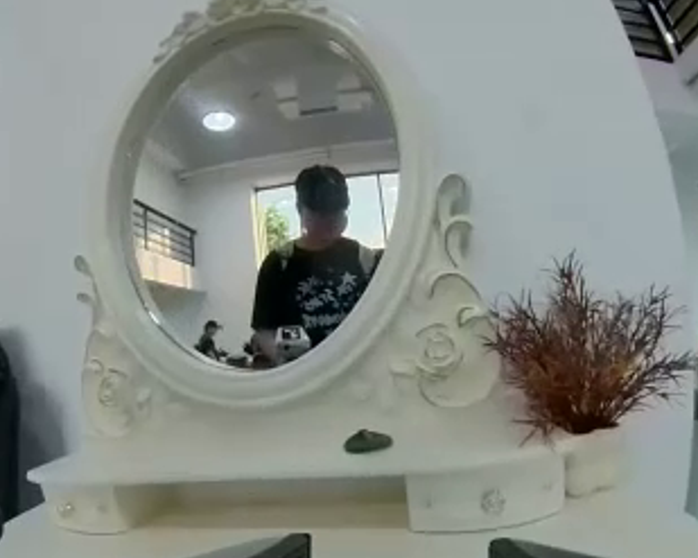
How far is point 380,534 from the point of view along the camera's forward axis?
29.6 cm

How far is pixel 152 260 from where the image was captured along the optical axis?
54.2 centimetres

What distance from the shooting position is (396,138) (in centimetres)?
48.2

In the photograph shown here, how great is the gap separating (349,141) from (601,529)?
58.9 centimetres

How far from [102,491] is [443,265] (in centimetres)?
53.5

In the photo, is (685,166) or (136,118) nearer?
(136,118)

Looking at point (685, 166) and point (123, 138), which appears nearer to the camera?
point (123, 138)

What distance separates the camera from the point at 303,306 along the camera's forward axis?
48.9cm

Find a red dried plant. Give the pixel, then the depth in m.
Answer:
(581, 358), 0.307 m

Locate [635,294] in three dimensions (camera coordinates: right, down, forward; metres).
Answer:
(0.411, -0.001, 0.400)

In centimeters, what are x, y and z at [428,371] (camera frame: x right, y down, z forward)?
(9.7, 11.2, 40.3)

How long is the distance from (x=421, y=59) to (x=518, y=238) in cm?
30.8

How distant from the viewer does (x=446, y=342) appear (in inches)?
15.86

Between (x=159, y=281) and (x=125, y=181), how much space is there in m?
0.188

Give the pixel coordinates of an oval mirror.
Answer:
(278, 204)

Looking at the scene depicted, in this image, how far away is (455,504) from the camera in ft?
0.906

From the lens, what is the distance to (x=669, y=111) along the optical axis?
180.2cm

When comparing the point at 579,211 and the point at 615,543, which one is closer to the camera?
the point at 615,543

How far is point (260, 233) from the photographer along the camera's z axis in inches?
20.98
